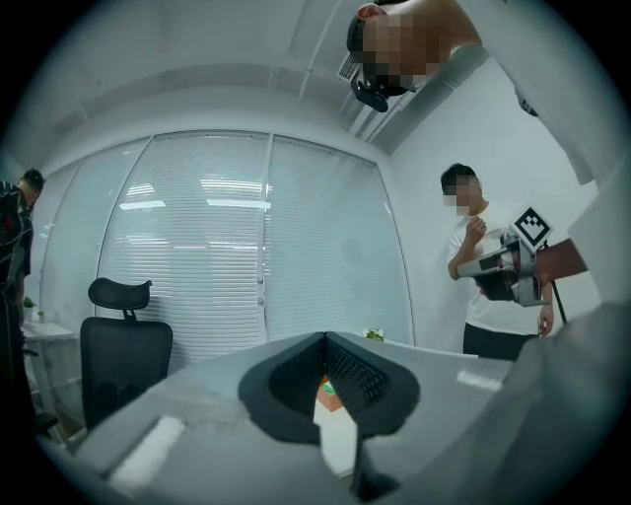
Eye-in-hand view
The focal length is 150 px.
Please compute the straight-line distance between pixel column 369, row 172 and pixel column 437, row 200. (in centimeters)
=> 62.4 cm
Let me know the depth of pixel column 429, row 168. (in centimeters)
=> 94.4 cm
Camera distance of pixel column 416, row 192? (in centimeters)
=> 107.9 cm
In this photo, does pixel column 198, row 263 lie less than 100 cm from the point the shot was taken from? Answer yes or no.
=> yes
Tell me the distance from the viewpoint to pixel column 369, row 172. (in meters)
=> 1.203 m
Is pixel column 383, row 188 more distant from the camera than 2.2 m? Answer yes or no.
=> no
